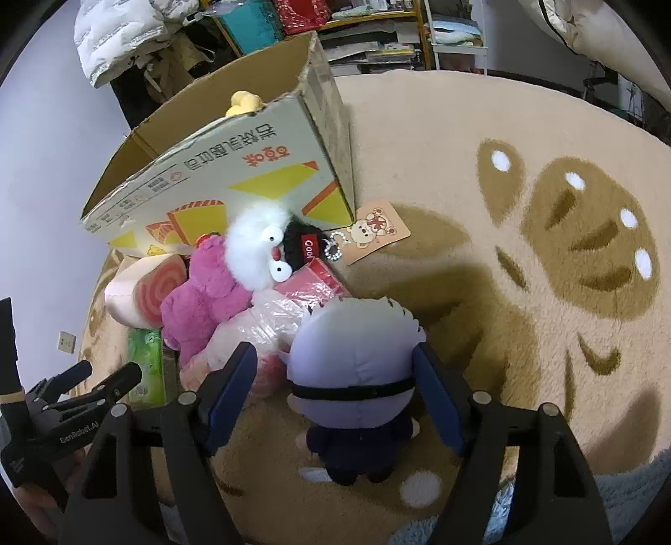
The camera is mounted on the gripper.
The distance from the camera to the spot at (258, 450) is 14.8 centimetres.
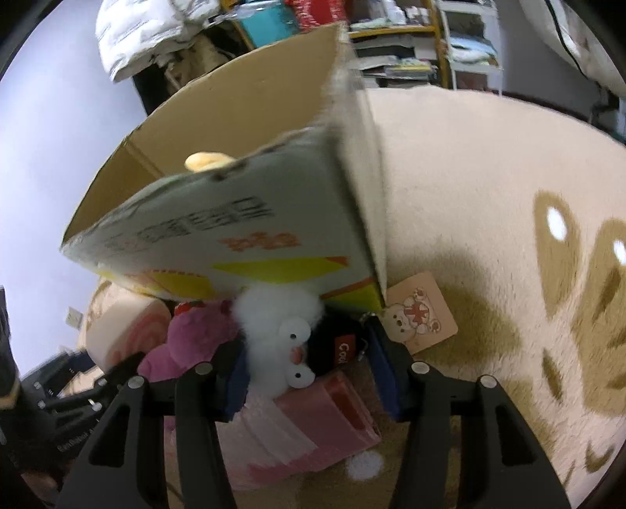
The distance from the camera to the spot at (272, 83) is 14.0 centimetres.
